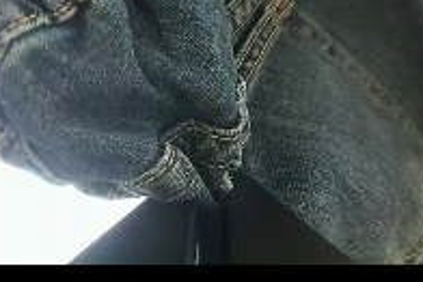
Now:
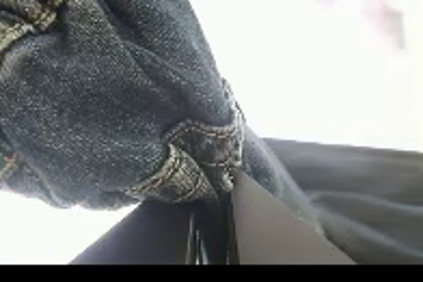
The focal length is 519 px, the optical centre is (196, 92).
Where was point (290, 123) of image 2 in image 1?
out of view
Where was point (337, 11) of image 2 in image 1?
out of view
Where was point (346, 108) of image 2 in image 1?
out of view
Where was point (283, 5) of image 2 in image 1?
out of view
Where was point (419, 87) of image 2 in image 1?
out of view
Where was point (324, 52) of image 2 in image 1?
out of view
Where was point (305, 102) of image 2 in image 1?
out of view
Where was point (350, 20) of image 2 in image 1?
out of view
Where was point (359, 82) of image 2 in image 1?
out of view
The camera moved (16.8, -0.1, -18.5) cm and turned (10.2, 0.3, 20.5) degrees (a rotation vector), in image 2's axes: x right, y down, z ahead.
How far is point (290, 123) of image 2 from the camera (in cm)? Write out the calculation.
Match in image 1: out of view, so can't triangulate
Depth by eye ≈ 55.8 cm
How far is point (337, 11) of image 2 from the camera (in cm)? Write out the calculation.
Match in image 1: out of view, so can't triangulate
Depth by eye ≈ 64.3 cm
